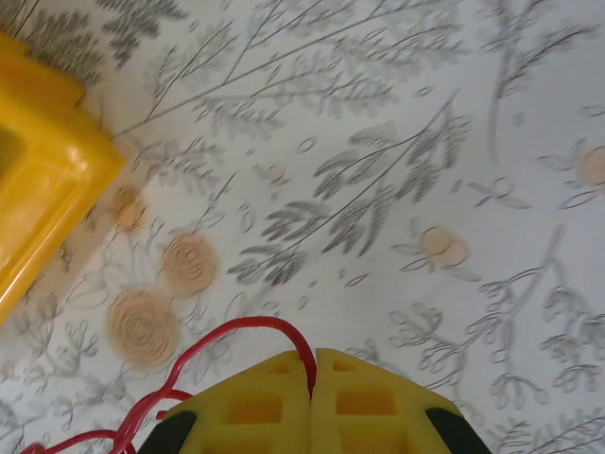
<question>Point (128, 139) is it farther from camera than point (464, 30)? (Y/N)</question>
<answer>Y</answer>
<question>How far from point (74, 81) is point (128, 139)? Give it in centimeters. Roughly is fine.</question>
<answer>approx. 4 centimeters</answer>
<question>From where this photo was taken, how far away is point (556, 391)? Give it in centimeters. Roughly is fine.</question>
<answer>approx. 13 centimeters</answer>
